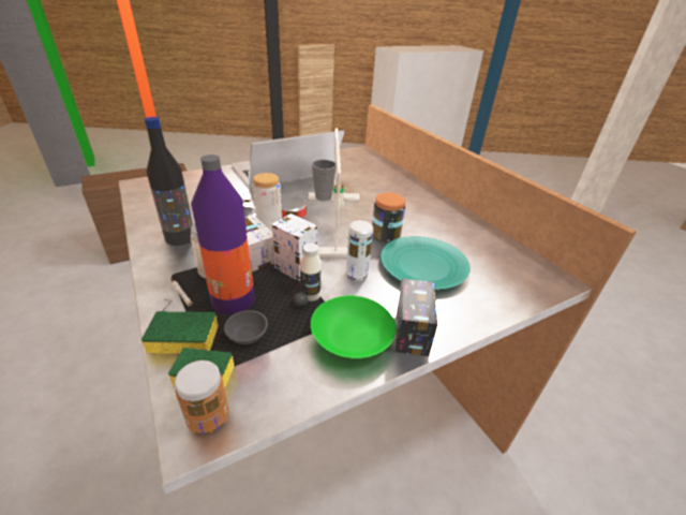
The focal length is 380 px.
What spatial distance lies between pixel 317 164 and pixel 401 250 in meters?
0.33

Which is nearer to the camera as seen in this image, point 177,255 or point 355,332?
point 355,332

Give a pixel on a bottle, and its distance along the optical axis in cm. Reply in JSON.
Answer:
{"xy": [311, 271], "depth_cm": 76.3}

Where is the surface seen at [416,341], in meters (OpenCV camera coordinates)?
(0.133, 0.152, 0.683)

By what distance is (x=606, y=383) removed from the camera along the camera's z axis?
1.59 meters

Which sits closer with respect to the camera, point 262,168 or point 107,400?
point 262,168

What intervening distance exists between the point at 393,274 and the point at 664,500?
4.064ft

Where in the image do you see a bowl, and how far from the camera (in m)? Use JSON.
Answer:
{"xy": [245, 326], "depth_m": 0.735}

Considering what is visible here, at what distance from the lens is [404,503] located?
1.18 metres

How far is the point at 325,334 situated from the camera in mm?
723

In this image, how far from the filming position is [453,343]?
73.1cm

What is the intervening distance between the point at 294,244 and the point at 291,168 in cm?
50.5

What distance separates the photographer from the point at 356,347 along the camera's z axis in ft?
2.32

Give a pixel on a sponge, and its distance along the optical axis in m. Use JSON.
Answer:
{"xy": [179, 332], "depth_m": 0.673}

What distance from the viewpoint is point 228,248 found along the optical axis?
67.6cm

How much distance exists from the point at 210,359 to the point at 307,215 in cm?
57.4

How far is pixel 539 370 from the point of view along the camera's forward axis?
3.574ft

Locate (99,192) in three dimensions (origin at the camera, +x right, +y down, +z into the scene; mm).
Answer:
(-1191, -317, 1847)

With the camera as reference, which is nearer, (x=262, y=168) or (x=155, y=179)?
(x=155, y=179)

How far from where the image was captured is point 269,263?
0.90 meters
